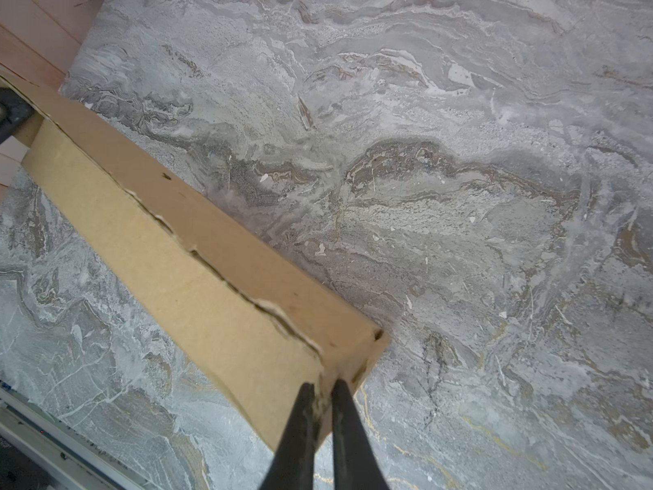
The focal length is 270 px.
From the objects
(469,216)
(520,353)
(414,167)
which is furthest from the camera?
(414,167)

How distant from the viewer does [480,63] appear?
1.014ft

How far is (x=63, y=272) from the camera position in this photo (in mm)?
385

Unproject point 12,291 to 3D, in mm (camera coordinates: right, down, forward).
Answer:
(-465, 65, 400)

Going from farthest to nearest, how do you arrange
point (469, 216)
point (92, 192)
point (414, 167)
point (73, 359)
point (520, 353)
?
point (73, 359)
point (414, 167)
point (469, 216)
point (520, 353)
point (92, 192)

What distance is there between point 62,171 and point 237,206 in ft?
0.561

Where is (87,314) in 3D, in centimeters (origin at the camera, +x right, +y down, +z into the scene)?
(-31.3, 8.5, 35.7)

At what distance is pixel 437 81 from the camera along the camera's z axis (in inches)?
12.46

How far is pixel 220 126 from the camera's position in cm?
37.9

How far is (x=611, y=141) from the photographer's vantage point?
25.9 cm

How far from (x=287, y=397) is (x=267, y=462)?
21.0 centimetres

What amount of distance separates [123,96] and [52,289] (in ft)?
0.991

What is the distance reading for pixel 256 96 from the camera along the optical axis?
376 millimetres

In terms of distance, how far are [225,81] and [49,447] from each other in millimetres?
494

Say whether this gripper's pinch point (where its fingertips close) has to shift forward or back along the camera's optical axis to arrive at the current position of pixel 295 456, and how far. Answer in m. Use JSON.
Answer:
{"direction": "back", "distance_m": 0.031}

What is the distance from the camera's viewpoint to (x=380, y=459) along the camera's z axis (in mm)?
244

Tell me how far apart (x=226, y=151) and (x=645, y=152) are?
440 millimetres

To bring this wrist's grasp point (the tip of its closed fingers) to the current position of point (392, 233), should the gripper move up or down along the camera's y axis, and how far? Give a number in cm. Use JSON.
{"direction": "up", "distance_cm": 6.0}

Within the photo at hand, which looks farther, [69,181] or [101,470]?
[101,470]

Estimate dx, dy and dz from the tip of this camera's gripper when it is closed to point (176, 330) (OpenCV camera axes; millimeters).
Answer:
(-75, -8, 46)

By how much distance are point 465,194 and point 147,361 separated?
39.2cm

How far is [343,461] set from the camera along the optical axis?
64 millimetres

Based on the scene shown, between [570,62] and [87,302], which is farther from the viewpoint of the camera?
[87,302]

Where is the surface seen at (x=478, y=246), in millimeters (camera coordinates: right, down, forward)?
(145, 1, 265)

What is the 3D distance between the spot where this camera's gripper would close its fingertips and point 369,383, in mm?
184

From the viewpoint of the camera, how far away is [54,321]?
1.205 feet
